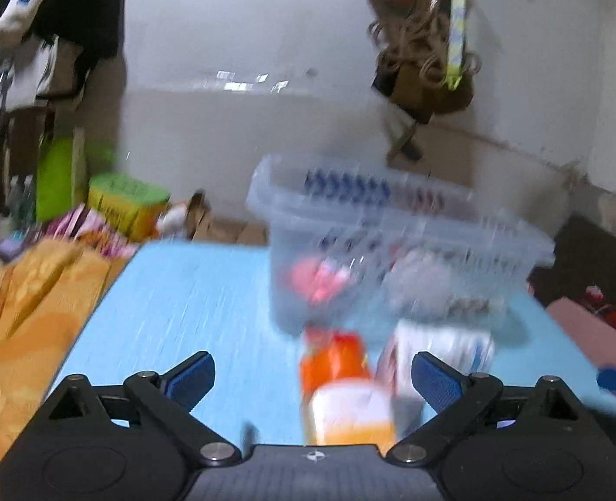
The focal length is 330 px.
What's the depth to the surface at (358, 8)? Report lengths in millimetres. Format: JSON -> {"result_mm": 809}
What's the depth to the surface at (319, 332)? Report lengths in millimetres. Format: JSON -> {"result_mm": 257}
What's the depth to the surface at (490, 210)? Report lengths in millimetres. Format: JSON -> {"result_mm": 355}
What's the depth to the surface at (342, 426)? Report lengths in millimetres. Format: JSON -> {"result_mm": 149}
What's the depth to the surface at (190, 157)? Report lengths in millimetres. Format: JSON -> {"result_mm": 1001}
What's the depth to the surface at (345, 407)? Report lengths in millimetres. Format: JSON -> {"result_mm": 157}
